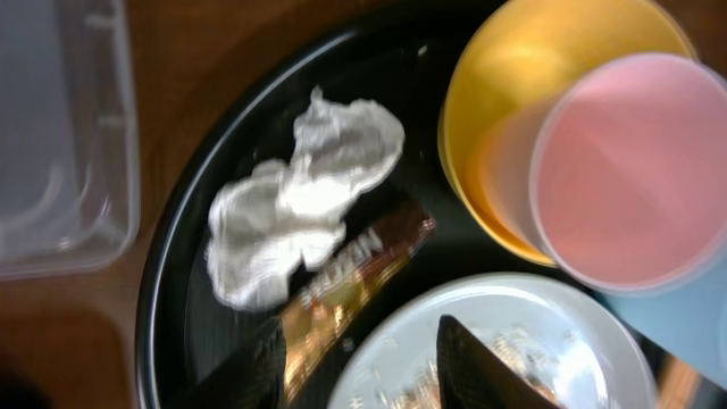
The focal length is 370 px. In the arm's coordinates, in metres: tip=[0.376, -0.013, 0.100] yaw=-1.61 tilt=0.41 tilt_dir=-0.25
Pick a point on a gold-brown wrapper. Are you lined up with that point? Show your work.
Gold-brown wrapper: pixel (353, 278)
Going straight down, the gripper lands at: (345, 259)
Gap right in the picture ≈ 0.004 m
Gap up in the picture ≈ -0.010 m
Picture right, in the arm's axes = (cos(yaw), sin(yaw)) = (cos(-1.61), sin(-1.61)) = (-0.039, -0.999)
Picture up, in the arm's axes = (-sin(yaw), cos(yaw)) = (0.999, -0.039)
Move = gap right · picture right + gap up · picture up = 0.004 · (-0.039, -0.999) + (-0.010) · (0.999, -0.039) = (-0.010, -0.004) m
Goal = tip + move = (0.376, -0.013) + (-0.010, -0.004) = (0.366, -0.017) m
Distance to move = √((-0.010)² + (-0.004)²) = 0.011 m
Lined up (within 0.02 m)? 0.011 < 0.02, so yes
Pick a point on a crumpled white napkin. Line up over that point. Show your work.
Crumpled white napkin: pixel (307, 194)
Going straight down, the gripper lands at: (345, 259)
Gap right in the picture ≈ -0.018 m
Gap up in the picture ≈ 0.035 m
Picture right, in the arm's axes = (cos(yaw), sin(yaw)) = (cos(-1.61), sin(-1.61)) = (-0.039, -0.999)
Picture up, in the arm's axes = (-sin(yaw), cos(yaw)) = (0.999, -0.039)
Move = gap right · picture right + gap up · picture up = -0.018 · (-0.039, -0.999) + 0.035 · (0.999, -0.039) = (0.036, 0.017) m
Goal = tip + move = (0.376, -0.013) + (0.036, 0.017) = (0.412, 0.004) m
Distance to move = √(0.036² + 0.017²) = 0.040 m
Lined up already (within 0.02 m)? 0.040 ≥ 0.02, so no
